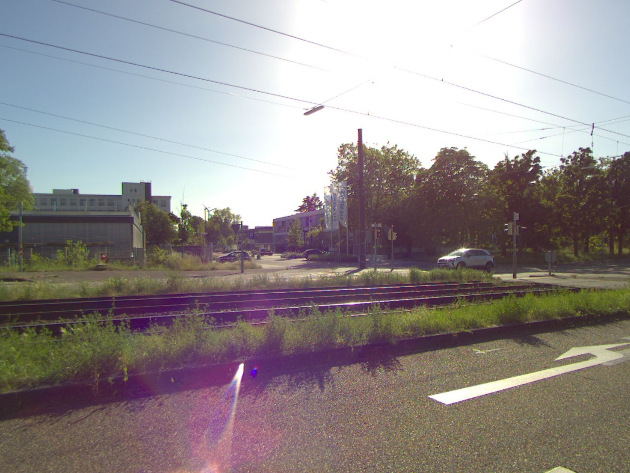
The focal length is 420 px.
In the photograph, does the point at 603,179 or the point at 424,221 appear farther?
the point at 603,179

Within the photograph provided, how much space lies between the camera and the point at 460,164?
157 feet

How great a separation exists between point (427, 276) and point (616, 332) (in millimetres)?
10647

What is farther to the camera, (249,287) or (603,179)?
(603,179)

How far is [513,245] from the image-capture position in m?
58.9

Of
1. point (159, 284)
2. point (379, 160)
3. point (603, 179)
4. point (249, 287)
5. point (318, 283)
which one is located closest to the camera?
point (159, 284)

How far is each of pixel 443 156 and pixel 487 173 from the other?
17.9 ft

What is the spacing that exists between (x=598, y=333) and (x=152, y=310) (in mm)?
8333

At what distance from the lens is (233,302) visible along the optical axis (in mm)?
10484

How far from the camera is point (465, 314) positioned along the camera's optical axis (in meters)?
7.36

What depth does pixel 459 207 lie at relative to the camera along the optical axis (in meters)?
44.5

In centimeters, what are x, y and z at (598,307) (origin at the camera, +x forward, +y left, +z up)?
(927, -607, -147)

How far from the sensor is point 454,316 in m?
7.37

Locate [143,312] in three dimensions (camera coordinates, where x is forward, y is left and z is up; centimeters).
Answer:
(843, 350, -149)

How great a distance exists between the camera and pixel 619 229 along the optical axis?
6170 cm

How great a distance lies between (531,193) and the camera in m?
51.1

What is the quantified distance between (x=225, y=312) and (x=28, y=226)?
40.9m

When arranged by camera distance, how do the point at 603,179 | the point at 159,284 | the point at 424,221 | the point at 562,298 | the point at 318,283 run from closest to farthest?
the point at 562,298 → the point at 159,284 → the point at 318,283 → the point at 424,221 → the point at 603,179

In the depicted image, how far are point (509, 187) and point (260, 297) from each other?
4008 cm

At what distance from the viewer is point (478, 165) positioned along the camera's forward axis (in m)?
50.3

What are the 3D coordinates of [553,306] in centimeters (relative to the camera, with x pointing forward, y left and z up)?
(838, -464, -131)

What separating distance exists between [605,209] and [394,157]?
86.6ft

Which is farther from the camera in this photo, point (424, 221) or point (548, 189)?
point (548, 189)
